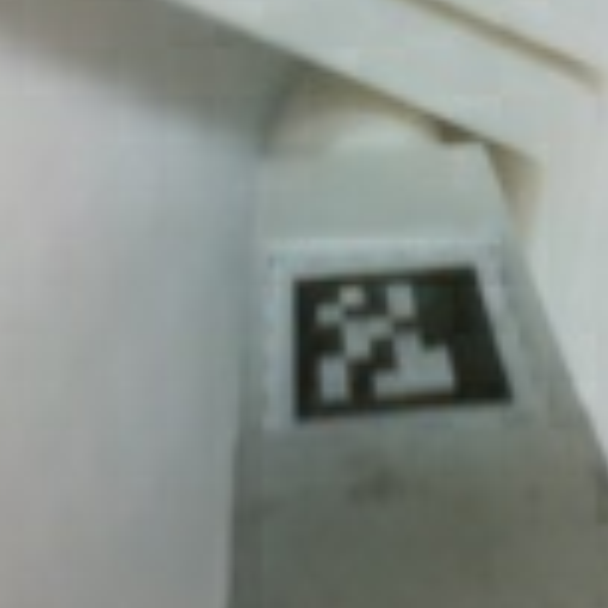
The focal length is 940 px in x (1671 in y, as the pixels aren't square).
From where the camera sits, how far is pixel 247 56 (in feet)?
0.491

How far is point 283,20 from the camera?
0.121m

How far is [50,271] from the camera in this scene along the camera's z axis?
15.5 centimetres

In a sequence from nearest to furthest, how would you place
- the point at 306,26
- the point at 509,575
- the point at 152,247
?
1. the point at 509,575
2. the point at 306,26
3. the point at 152,247

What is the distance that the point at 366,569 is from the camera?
0.232 ft

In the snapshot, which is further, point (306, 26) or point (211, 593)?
point (211, 593)

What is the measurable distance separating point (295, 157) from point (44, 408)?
0.065m

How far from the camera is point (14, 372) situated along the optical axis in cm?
15.8

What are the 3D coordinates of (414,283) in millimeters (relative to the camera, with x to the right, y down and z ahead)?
(11, -1, 95)

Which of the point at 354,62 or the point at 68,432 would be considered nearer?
the point at 354,62

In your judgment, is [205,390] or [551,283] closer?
[551,283]

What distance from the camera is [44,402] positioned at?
0.524 ft

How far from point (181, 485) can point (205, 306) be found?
0.062ft

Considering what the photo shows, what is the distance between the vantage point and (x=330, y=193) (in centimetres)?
10.9

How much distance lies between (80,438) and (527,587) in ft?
0.352

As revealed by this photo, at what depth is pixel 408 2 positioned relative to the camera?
12.2 centimetres

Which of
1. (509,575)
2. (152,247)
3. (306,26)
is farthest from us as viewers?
(152,247)

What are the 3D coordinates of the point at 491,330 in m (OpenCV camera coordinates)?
(0.018, 0.001, 0.089)

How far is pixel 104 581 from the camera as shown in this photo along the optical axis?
0.548 feet

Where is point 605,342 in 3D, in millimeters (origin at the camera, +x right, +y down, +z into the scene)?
(43, 3, 132)

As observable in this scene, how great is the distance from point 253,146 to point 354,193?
47 mm
